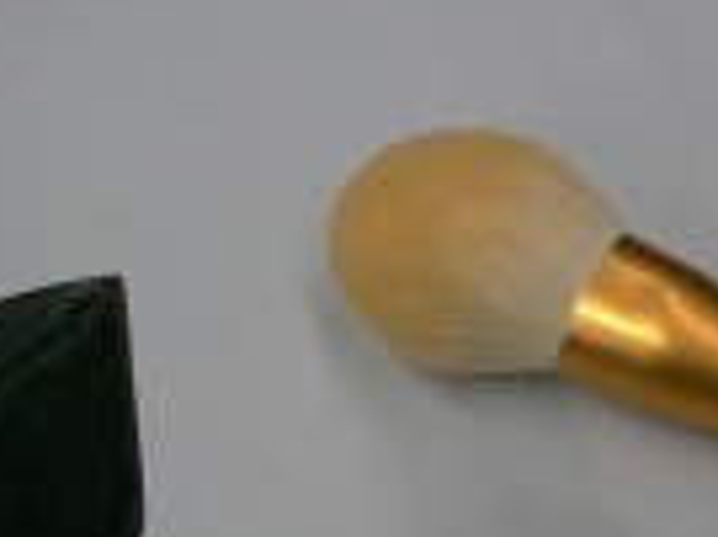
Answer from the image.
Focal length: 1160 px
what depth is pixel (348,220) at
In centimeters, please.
about 22.2 cm
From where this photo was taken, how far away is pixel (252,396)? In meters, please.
about 0.231 m
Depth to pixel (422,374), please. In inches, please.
about 8.9 in
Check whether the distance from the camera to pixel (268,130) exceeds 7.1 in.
yep
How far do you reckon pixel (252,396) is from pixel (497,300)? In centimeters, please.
about 5.3 cm
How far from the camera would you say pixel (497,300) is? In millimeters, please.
about 208 mm
